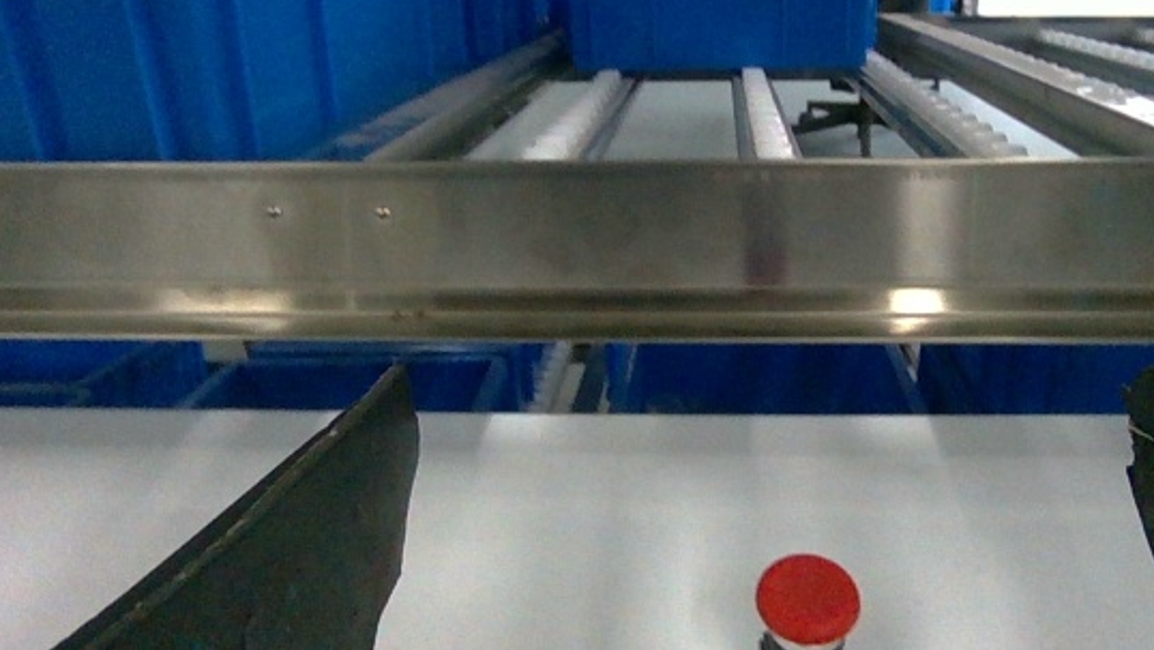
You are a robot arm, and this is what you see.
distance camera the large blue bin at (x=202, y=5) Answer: 43.2 cm
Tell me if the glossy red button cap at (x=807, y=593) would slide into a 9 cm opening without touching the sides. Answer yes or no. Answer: yes
